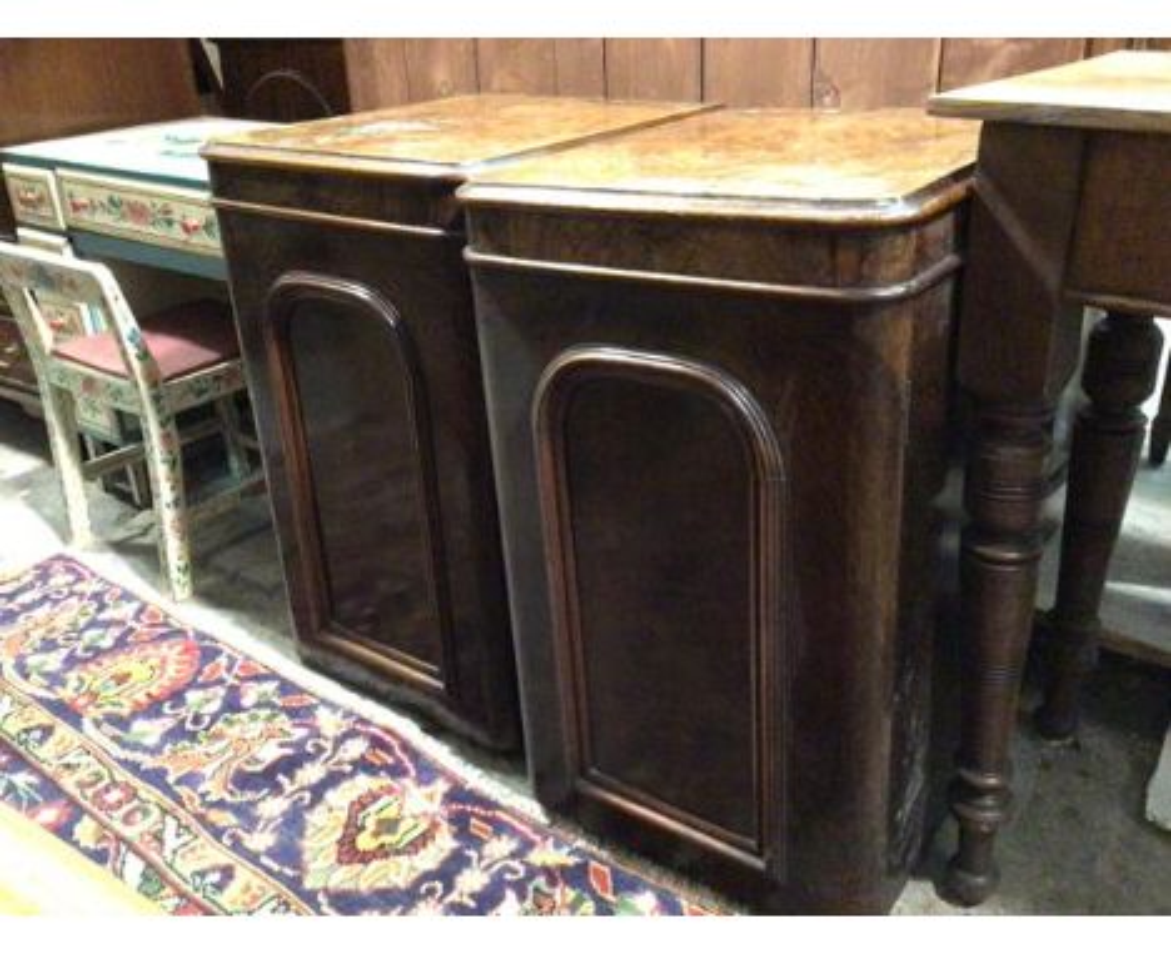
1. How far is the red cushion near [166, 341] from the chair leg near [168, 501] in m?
That's roughly 0.29 m.
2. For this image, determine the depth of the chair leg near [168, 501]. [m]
2.99 m from the camera.
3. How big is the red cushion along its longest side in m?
0.32 m or so.
